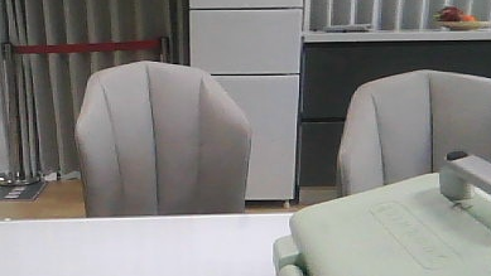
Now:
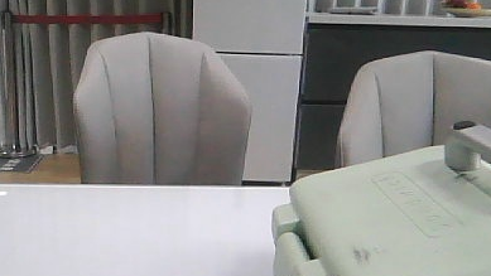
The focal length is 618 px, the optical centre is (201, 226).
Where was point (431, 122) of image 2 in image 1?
[429, 142]
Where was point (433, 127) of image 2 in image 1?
[432, 147]
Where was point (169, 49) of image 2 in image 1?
[168, 77]
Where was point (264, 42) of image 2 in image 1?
[261, 63]
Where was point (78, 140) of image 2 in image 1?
[82, 170]
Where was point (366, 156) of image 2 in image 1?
[366, 180]
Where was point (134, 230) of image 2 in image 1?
[139, 263]
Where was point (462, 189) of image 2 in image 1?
[458, 219]
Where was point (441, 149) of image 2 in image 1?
[436, 177]
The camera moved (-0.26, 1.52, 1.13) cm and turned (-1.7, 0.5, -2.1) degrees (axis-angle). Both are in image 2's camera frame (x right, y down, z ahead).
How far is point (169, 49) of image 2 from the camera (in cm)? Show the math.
Match in image 1: (168, 77)
Lens distortion: small
Corrected for the turn = (168, 77) rotated by (1.7, -0.5, 2.1) degrees = (168, 56)
Shift in y = 56 − 49 = 7 px, too small to triangulate
Estimated depth ≈ 175.3 cm
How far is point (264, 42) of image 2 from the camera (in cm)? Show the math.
Match in image 1: (261, 63)
Lens distortion: small
Corrected for the turn = (261, 63) rotated by (1.7, -0.5, 2.1) degrees = (262, 46)
Shift in y = 46 − 42 = 4 px, too small to triangulate
Estimated depth ≈ 321.0 cm
